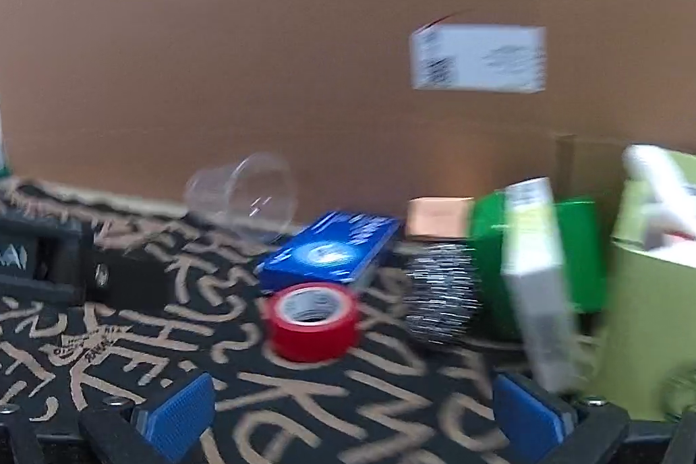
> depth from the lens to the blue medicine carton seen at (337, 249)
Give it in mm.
Roughly 318 millimetres
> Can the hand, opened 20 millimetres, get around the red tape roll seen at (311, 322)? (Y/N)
N
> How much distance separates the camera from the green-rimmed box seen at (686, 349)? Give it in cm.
Roughly 15.7 centimetres
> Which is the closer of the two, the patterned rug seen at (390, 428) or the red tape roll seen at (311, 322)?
The patterned rug
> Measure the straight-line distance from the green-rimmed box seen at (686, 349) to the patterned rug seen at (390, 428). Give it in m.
Roughly 0.127 metres
